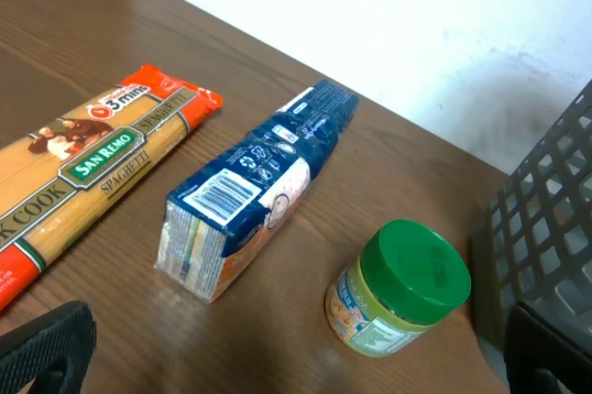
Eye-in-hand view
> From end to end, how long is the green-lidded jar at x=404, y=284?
approx. 99 mm
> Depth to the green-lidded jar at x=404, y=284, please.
approx. 210 mm
